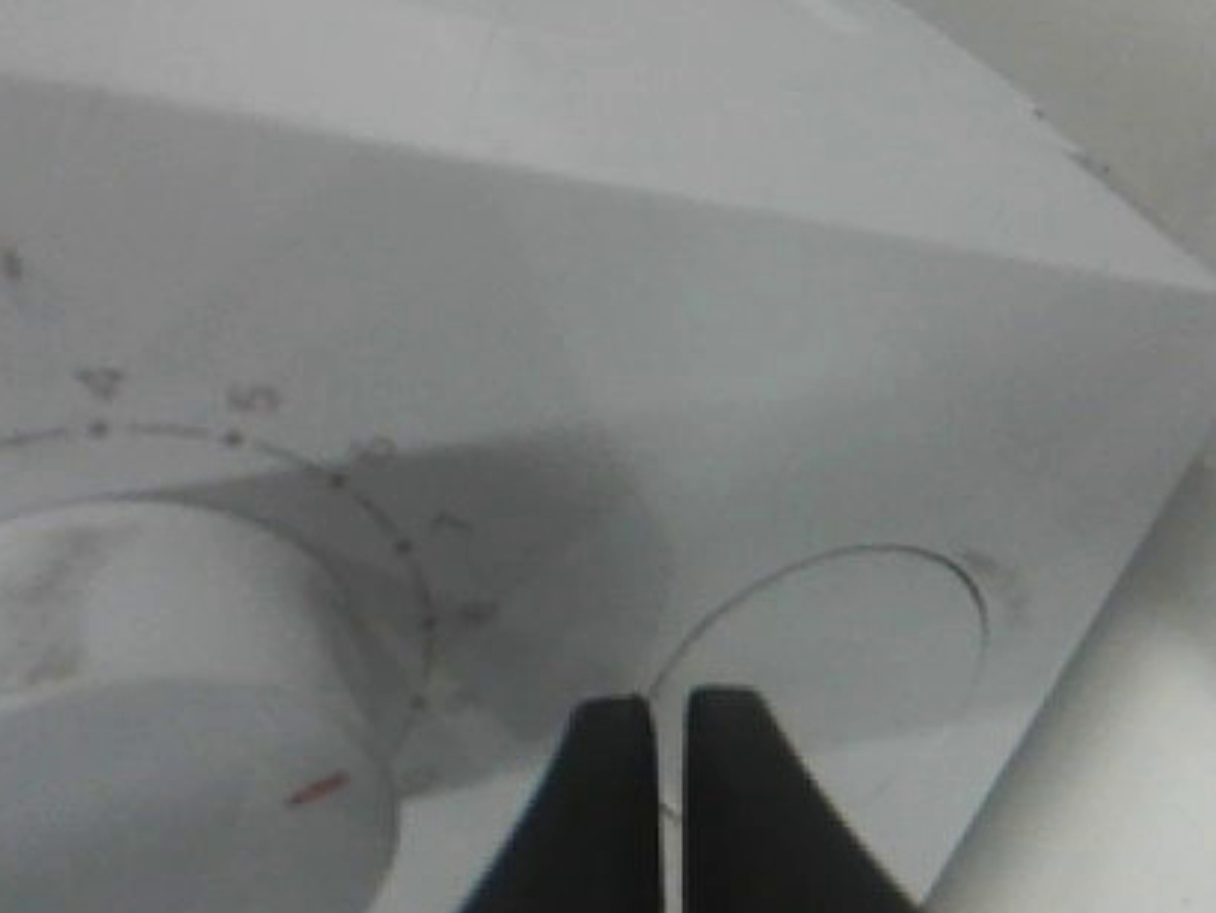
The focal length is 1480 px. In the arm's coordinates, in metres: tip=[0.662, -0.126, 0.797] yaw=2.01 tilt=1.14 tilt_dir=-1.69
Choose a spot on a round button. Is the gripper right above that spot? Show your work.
Round button: pixel (105, 804)
Going straight down, the gripper lands at: (638, 801)
Gap right in the picture ≈ 0.008 m, ignoring height (the point only appears left of the landing spot because of the viewpoint)
Gap up in the picture ≈ 0.003 m
Picture right, in the arm's axes = (cos(yaw), sin(yaw)) = (cos(2.01), sin(2.01)) = (-0.425, 0.905)
Picture up, in the arm's axes = (-sin(yaw), cos(yaw)) = (-0.905, -0.425)
Move = gap right × picture right + gap up × picture up = 0.008 × (-0.425, 0.905) + 0.003 × (-0.905, -0.425) = (-0.006, 0.006) m
Target = tip + move = (0.662, -0.126) + (-0.006, 0.006) = (0.656, -0.120) m
Length of the move = √((-0.006)² + 0.006²) = 0.008 m
Lined up (within 0.02 m)? 0.008 < 0.02, so yes
